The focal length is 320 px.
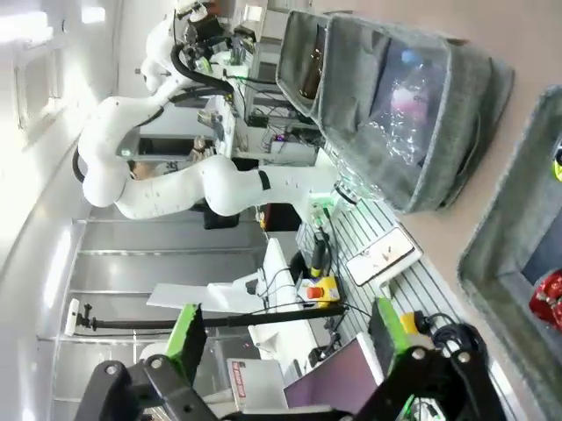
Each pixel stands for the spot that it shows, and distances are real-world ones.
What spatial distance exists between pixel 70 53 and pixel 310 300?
3.511 metres

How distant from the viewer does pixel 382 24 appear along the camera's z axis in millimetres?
337

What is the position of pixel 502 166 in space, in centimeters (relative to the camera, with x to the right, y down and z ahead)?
(25.6, -5.9, 30.2)

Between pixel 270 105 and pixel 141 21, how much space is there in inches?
140.46

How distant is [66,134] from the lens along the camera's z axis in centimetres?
279.1

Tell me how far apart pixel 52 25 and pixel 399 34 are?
3.222m

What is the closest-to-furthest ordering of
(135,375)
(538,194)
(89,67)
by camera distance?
(135,375) → (538,194) → (89,67)

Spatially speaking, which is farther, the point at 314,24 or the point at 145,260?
the point at 145,260

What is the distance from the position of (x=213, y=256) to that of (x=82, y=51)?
9.943 ft

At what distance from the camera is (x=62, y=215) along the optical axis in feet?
9.321

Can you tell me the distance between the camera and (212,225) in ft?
10.107

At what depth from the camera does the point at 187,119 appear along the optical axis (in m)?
4.965

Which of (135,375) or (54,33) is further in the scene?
(54,33)

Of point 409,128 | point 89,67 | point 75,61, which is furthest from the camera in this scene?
point 89,67

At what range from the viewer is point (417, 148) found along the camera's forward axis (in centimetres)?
43.3

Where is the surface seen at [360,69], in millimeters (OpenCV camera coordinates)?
(141, -264, 515)

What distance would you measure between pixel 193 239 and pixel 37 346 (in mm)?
2296

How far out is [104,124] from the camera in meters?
0.701

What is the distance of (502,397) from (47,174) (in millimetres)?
3388

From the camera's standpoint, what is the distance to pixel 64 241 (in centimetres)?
286.4

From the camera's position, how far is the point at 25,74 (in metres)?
1.754

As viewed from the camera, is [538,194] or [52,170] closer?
[538,194]

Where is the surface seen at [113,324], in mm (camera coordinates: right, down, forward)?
(-341, 220, 555)
